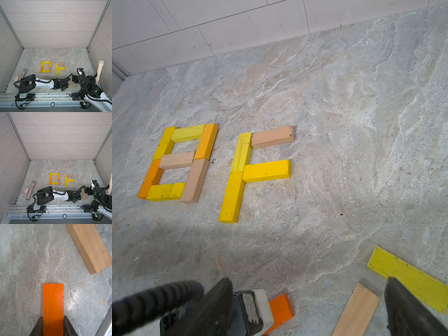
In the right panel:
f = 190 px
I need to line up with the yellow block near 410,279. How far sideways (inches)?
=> 5.0 inches to the right, more or less.
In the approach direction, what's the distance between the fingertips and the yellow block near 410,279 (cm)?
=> 9.2 centimeters along the approach axis.
